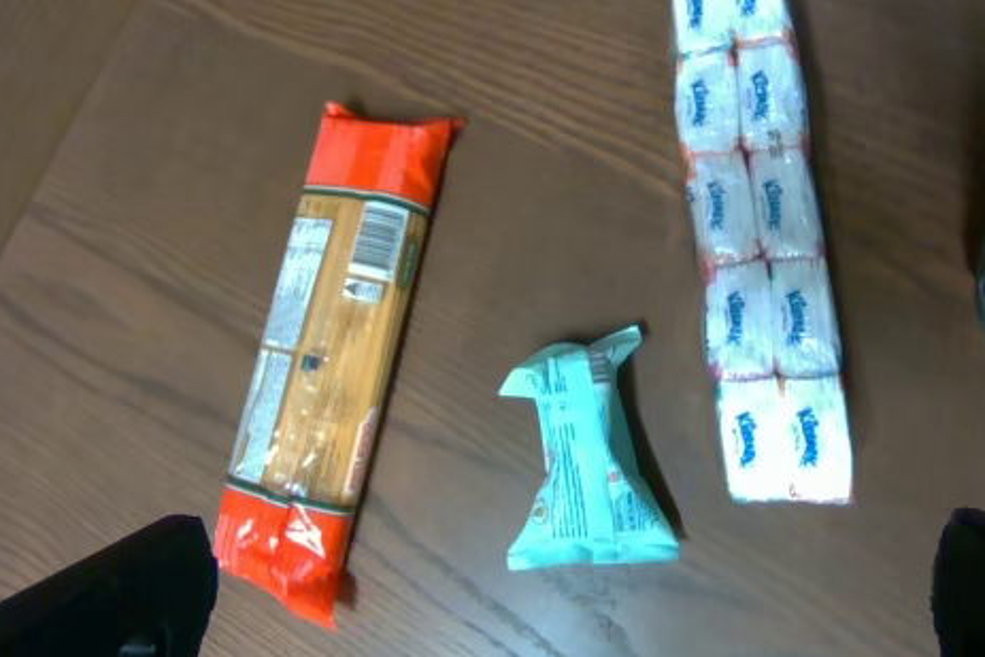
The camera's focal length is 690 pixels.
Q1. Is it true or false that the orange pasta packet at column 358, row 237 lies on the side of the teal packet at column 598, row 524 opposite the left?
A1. false

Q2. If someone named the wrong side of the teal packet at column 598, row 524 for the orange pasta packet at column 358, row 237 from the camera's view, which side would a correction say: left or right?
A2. left

